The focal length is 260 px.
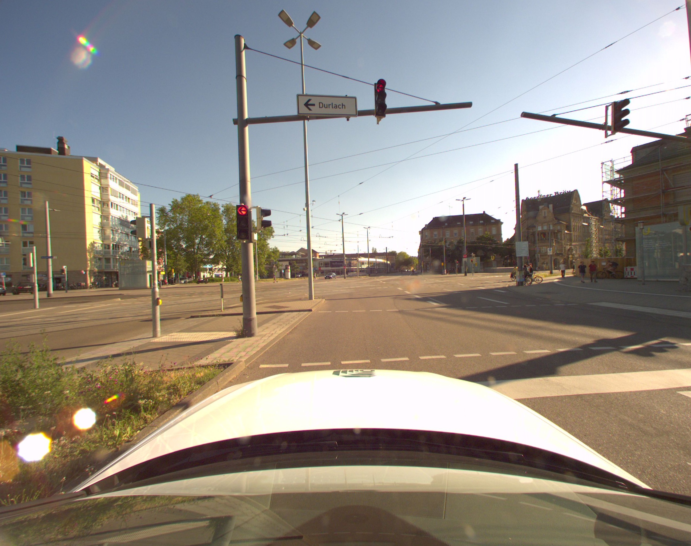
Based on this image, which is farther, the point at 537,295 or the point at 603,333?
the point at 537,295

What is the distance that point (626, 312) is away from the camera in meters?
9.31

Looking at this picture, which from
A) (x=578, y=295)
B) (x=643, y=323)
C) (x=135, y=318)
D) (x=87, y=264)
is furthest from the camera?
(x=87, y=264)

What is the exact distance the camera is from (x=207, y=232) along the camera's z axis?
2244 inches

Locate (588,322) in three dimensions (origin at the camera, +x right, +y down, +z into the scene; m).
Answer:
(6.95, 1.46, 7.53)

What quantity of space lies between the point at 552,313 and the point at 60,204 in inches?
2676

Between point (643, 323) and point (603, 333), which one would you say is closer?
point (603, 333)

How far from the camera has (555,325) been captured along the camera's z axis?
723 centimetres

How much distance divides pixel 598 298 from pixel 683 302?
2.58 m

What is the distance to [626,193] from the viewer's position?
26586mm

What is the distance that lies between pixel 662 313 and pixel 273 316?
13362 millimetres

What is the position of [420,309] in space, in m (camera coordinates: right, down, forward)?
(2.89, 1.55, 10.71)

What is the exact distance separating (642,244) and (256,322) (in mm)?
28207

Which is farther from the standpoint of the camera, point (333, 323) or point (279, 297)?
point (279, 297)

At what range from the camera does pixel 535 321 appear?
25.3 ft

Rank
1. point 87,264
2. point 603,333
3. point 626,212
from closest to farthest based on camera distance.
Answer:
point 603,333 < point 626,212 < point 87,264

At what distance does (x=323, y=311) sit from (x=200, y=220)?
5300 cm

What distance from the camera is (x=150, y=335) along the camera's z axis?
7.15m

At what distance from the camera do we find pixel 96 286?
48.0 metres

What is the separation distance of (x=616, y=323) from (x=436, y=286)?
52.9 feet

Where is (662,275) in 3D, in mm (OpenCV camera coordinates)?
(22818, 279, 18926)

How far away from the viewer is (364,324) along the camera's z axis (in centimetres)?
753

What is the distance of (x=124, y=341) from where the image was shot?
6.62 m
